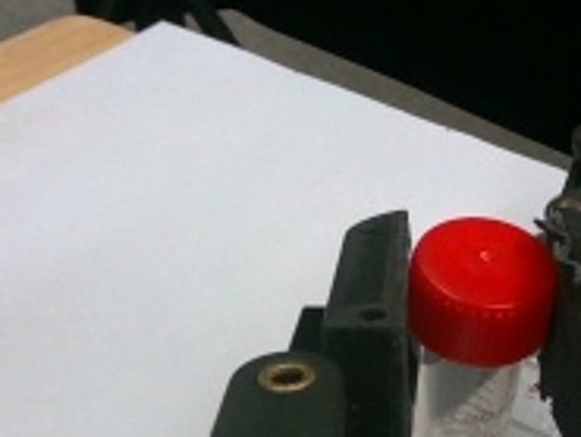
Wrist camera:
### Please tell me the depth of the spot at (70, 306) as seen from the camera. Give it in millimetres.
348 millimetres

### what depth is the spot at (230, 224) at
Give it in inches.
15 inches

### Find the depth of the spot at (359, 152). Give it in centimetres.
44 centimetres

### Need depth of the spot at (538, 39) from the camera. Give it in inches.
35 inches

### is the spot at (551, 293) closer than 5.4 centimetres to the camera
No

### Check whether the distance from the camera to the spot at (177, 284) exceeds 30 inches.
No

